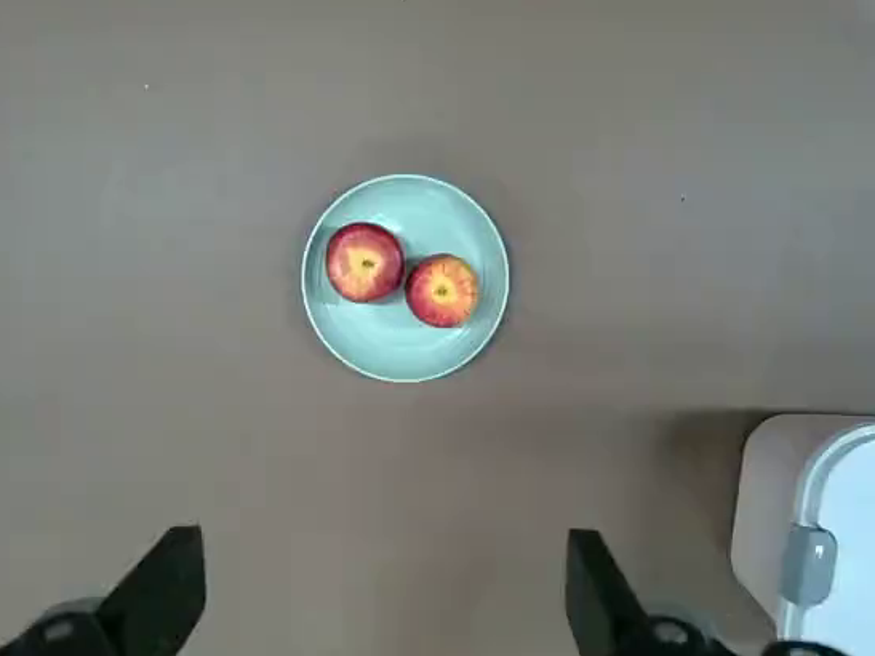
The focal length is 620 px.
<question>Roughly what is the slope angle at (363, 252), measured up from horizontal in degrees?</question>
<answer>5</answer>
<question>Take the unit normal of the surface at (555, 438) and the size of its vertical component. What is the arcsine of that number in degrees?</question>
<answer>90</answer>
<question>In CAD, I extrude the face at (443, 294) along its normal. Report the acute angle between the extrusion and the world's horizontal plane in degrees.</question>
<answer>87</answer>
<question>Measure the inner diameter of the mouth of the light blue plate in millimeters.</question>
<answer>185</answer>
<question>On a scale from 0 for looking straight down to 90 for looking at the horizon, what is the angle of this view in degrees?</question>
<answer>7</answer>
